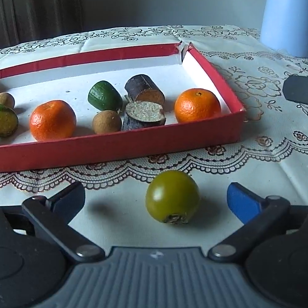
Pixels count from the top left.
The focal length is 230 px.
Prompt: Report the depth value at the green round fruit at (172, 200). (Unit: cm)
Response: 12.7 centimeters

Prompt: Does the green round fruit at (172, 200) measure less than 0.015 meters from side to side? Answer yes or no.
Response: no

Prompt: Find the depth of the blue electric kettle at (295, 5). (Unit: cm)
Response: 38.9 centimeters

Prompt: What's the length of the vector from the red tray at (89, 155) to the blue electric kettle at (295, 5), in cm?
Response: 50.8 centimeters

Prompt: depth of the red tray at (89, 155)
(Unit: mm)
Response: 178 millimeters

